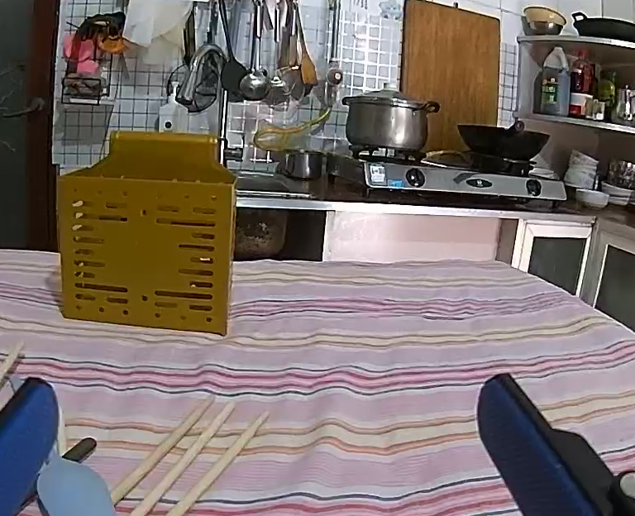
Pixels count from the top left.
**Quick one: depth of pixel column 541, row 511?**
Roughly 7.9 cm.

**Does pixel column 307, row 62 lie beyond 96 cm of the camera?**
Yes.

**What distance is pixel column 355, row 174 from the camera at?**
Roughly 140.4 cm.

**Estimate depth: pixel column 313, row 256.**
Roughly 129.7 cm.

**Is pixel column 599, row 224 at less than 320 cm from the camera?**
Yes.

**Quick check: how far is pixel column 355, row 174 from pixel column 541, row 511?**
Roughly 135.6 cm.

